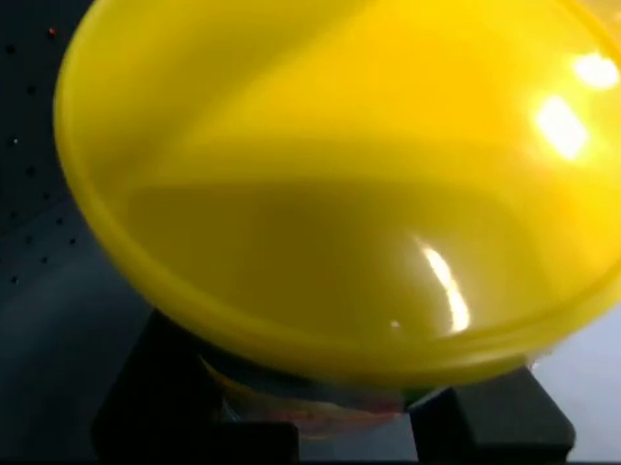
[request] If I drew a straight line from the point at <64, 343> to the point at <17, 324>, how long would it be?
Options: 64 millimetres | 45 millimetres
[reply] 45 millimetres
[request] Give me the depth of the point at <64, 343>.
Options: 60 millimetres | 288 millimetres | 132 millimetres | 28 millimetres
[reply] 288 millimetres
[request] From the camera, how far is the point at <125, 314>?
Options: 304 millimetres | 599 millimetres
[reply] 304 millimetres
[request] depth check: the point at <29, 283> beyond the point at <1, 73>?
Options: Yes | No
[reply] Yes
